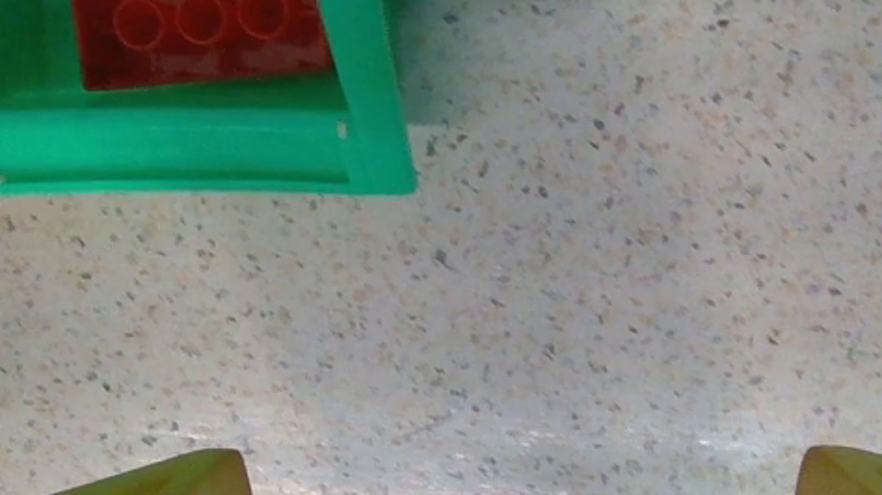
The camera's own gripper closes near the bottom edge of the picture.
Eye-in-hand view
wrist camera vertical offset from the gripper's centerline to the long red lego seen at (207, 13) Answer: 3.7 centimetres up.
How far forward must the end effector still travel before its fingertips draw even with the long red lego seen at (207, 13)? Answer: 11.7 centimetres.
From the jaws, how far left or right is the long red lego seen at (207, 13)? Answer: 7.8 centimetres left.
